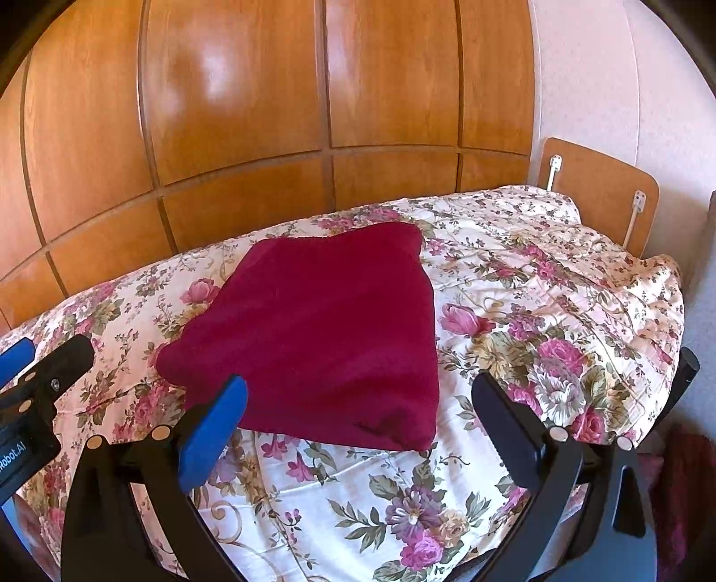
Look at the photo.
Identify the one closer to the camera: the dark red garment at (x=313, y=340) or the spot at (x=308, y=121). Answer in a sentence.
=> The dark red garment at (x=313, y=340) is in front.
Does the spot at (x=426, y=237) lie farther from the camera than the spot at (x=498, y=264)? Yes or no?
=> yes
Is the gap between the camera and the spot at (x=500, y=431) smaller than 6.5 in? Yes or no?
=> yes
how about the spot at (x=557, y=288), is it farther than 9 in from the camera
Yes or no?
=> yes
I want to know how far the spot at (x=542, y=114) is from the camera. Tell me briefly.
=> Depth: 25.8 in.
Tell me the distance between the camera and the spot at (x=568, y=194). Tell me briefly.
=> Approximately 26.1 in.
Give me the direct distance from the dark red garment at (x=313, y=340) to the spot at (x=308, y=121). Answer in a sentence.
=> My estimate is 20.6 in.
